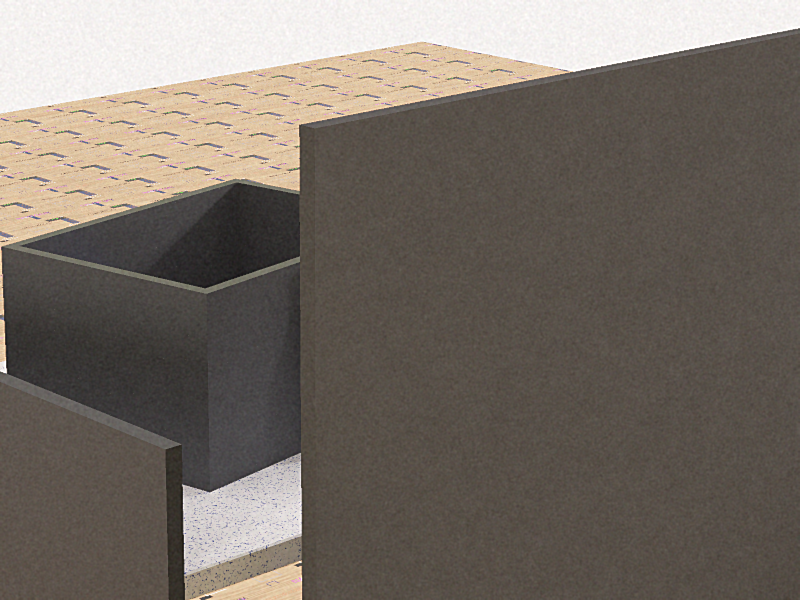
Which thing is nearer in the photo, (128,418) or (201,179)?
(128,418)

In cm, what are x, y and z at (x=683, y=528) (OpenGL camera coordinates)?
(29.9, -24.1, -256.1)

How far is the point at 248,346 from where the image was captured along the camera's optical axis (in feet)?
8.47

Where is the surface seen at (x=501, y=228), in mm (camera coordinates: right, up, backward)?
(95, 67, -2264)

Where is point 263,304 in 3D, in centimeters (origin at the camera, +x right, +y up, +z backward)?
(-14.6, -0.5, -259.1)

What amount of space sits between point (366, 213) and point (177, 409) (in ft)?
1.71

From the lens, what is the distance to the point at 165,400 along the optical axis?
2583 millimetres

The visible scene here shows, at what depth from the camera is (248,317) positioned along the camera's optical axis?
101.35 inches

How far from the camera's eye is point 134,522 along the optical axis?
2360 millimetres

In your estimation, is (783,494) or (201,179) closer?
(783,494)

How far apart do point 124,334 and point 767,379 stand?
0.69 m

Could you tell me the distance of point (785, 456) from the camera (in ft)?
8.74

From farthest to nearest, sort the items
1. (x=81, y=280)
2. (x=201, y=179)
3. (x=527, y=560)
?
(x=201, y=179) > (x=81, y=280) > (x=527, y=560)

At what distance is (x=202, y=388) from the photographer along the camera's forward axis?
2.55 m

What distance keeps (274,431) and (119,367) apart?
183 millimetres

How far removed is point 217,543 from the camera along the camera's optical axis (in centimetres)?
243.9

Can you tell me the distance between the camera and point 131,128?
7755mm

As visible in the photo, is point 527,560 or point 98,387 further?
point 98,387

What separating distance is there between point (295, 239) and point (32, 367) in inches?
15.69

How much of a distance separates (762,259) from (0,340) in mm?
3321

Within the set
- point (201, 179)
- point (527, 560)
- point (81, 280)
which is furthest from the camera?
point (201, 179)

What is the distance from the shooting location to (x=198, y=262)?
2.94 m

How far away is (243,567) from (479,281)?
39.9 centimetres
